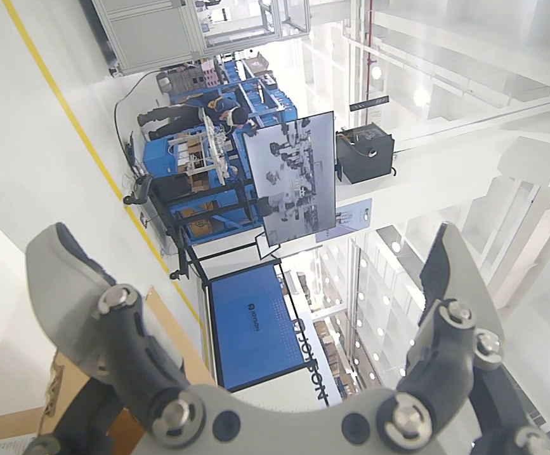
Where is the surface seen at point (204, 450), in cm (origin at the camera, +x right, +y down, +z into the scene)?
(-1.5, 4.7, 6.5)

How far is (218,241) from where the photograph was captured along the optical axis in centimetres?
374.1

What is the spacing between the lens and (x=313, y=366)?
303.7cm

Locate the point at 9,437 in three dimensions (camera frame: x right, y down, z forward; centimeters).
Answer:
(-28.4, 22.4, 31.7)

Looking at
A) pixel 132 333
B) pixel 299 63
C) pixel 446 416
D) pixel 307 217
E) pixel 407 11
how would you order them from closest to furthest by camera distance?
pixel 446 416, pixel 132 333, pixel 307 217, pixel 407 11, pixel 299 63

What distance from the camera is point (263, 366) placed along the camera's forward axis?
3070mm

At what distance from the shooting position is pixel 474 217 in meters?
4.839

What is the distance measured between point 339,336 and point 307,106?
5.878 metres

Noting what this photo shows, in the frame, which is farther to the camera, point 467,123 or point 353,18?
point 353,18

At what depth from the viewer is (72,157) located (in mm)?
1783

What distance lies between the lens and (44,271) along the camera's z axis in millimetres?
102

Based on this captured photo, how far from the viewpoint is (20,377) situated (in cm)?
41.5

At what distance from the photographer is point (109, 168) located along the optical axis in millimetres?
2267

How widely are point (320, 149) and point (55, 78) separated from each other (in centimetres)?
168.4

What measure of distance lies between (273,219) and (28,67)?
1704 mm

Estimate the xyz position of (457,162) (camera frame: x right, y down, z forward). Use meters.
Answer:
(2.139, -0.750, 3.370)

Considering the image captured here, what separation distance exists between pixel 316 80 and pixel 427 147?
4.218 metres

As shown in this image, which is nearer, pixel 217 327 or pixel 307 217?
pixel 307 217

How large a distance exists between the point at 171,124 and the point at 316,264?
5.356 m

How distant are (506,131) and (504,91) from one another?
2.520 ft

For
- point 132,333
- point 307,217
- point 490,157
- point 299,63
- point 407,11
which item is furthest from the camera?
point 299,63

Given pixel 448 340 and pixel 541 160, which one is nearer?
pixel 448 340

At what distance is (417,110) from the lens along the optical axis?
4960mm
